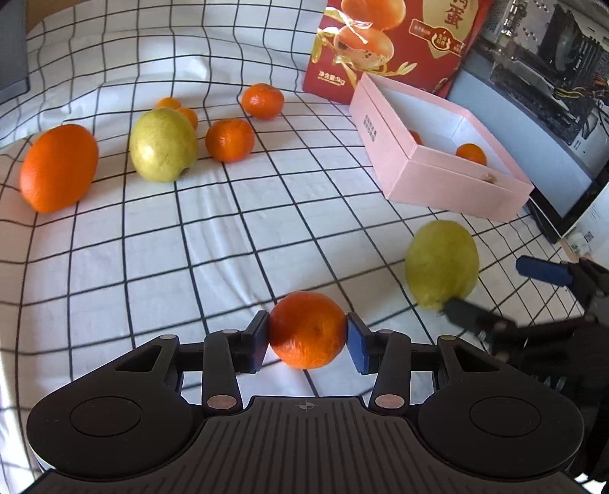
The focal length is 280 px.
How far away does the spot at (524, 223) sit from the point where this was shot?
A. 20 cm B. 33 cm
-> B
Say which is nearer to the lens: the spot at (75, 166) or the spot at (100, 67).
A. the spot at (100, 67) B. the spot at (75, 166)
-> B
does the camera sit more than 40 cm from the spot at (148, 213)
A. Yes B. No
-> B
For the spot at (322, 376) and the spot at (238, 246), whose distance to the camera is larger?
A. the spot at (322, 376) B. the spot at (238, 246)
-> B
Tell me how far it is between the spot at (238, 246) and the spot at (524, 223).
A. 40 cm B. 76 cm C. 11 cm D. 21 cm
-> A
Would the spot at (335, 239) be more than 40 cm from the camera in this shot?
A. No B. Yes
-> A
